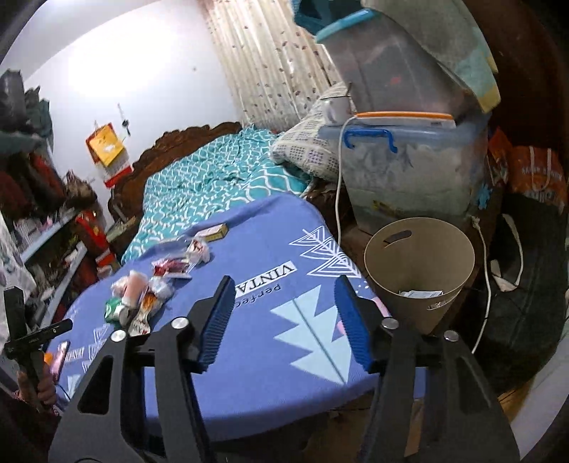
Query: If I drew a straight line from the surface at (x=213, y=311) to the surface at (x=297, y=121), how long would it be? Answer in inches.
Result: 74.6 in
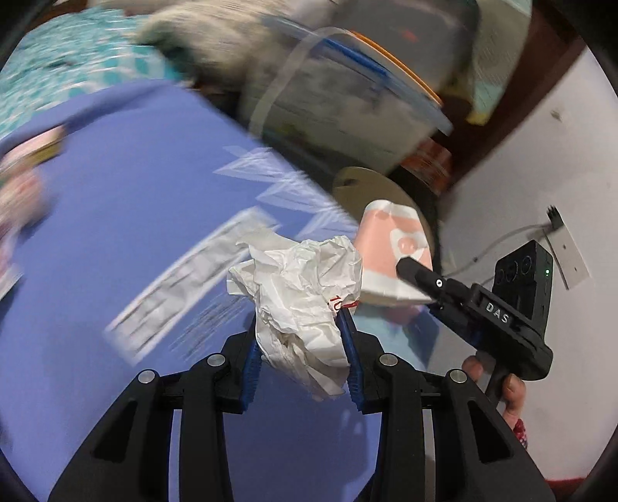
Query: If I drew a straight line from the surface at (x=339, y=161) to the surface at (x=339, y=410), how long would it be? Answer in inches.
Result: 20.0 in
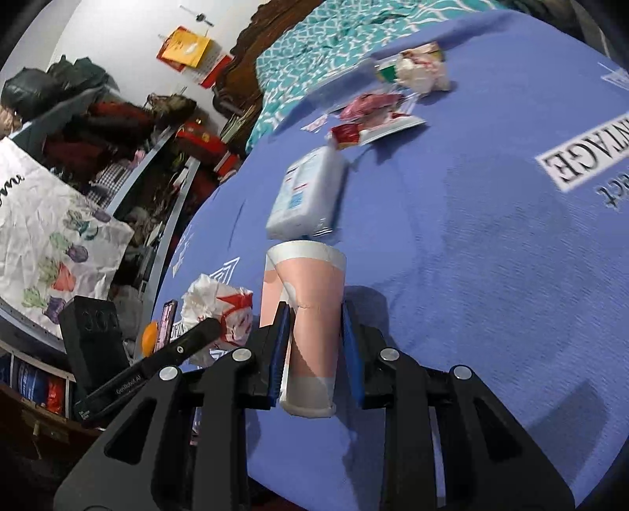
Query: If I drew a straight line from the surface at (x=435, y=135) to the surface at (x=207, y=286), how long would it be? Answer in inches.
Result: 9.5 in
